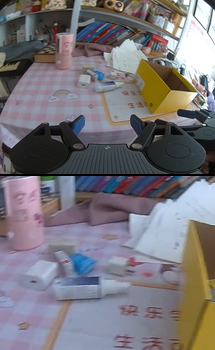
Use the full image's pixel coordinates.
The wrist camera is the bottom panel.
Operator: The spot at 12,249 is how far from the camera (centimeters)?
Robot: 53.8 cm
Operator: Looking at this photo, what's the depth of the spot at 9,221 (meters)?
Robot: 0.501 m
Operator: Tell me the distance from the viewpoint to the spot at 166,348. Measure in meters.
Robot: 0.295 m
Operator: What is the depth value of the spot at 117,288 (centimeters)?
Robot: 37.8 cm
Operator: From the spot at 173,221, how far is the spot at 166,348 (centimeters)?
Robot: 41.4 cm
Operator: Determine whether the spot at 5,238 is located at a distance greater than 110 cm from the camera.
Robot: no
